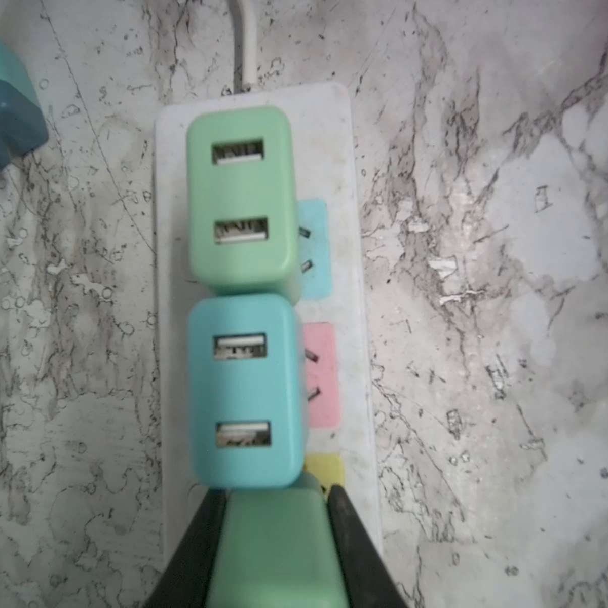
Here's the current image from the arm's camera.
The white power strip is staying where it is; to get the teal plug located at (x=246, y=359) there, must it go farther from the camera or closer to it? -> farther
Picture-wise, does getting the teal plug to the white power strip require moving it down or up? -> up
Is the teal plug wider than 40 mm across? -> No.
